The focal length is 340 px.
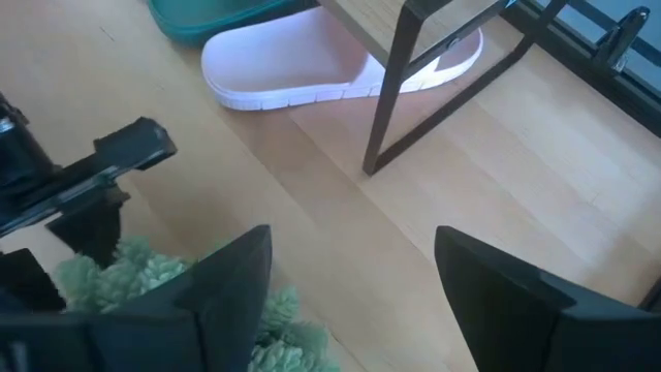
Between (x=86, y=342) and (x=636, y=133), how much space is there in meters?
0.434

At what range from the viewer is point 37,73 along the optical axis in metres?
0.325

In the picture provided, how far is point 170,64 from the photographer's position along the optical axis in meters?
0.333

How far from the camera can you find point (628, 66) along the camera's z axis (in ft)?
1.053

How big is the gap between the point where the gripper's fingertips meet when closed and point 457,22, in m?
0.127

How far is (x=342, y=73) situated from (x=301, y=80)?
0.038 metres

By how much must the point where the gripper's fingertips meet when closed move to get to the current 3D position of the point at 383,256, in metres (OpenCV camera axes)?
(0.035, 0.041, 0.171)

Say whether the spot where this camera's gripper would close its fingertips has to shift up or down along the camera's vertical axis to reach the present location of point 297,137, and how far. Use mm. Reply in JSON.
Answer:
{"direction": "up", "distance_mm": 63}

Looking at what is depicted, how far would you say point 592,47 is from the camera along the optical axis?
32.3 centimetres

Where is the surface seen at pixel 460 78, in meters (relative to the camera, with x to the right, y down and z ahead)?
(0.132, -0.108, 0.336)

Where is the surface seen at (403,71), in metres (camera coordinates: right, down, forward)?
(0.035, -0.054, 0.159)

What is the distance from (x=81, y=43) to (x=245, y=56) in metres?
0.179

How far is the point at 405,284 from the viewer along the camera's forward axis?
27.4 cm

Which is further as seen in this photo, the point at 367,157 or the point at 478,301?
the point at 367,157

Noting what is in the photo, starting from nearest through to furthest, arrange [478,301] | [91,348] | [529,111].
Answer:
[91,348] → [478,301] → [529,111]

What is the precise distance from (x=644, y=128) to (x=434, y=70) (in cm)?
21.4

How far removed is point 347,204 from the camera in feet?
0.963

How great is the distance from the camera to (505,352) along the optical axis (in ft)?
0.240

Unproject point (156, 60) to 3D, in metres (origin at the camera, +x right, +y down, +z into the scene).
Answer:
(-0.173, -0.126, 0.334)

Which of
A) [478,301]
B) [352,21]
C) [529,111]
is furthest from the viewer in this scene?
[529,111]

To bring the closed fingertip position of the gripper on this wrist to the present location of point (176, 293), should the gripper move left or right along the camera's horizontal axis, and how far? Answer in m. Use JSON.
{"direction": "left", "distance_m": 0.039}

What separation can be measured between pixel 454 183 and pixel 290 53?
0.633 feet

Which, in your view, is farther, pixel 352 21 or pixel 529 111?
pixel 529 111

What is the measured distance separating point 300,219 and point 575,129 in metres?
0.277

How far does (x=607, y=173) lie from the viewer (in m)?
0.307

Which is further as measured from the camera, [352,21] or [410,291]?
[410,291]

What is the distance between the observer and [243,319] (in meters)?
0.079
